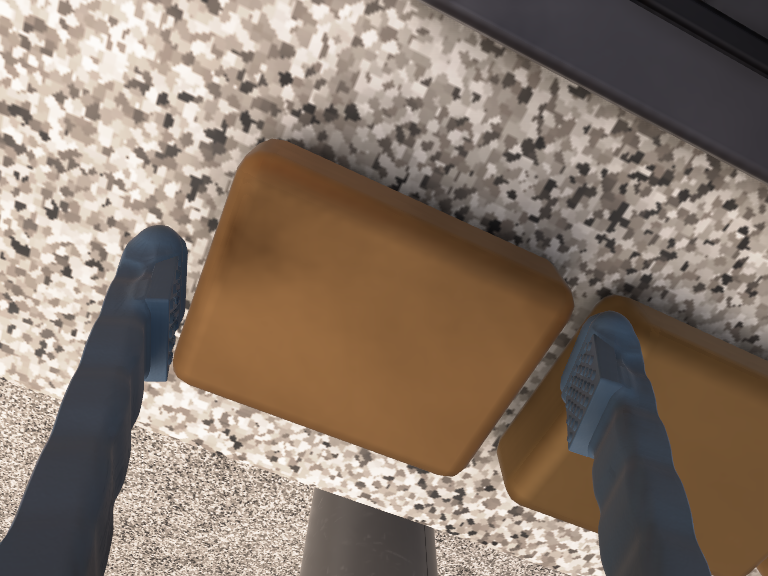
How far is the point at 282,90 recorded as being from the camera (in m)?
0.20

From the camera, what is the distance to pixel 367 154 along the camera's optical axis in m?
0.21

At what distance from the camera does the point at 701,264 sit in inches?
8.86

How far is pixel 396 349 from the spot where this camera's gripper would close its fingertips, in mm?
27

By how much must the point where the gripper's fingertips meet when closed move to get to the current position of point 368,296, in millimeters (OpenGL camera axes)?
(-5, 5, -12)

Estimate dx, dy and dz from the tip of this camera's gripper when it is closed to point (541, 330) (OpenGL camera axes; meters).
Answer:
(0.056, -0.008, -0.017)

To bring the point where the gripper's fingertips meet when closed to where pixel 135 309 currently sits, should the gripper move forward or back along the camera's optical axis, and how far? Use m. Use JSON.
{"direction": "back", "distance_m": 0.047}

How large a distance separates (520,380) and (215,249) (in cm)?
12.1

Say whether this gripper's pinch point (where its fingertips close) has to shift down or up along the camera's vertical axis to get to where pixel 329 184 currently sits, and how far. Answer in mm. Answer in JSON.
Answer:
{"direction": "up", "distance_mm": 42}

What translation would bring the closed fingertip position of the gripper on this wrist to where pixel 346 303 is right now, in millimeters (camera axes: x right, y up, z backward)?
(-13, 2, -14)

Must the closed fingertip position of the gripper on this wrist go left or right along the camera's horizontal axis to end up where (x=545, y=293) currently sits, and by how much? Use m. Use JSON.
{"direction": "right", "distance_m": 0.057}

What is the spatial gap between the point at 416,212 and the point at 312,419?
91 mm

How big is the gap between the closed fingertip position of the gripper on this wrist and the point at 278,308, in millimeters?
40

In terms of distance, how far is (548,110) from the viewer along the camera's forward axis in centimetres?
19.9

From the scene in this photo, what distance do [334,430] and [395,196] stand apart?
0.10m

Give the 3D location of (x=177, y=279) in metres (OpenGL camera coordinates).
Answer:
(-0.057, 0.002, -0.150)

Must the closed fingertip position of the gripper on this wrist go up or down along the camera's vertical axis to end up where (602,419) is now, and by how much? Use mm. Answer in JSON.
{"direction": "down", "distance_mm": 27}

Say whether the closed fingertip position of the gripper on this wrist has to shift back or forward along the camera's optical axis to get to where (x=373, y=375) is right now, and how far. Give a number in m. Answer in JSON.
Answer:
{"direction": "forward", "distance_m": 0.027}

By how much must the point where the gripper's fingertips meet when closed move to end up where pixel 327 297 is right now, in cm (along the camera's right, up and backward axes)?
(-2.0, 0.4, -1.3)

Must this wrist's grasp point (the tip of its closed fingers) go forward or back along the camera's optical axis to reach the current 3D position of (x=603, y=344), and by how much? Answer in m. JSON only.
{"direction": "back", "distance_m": 0.018}
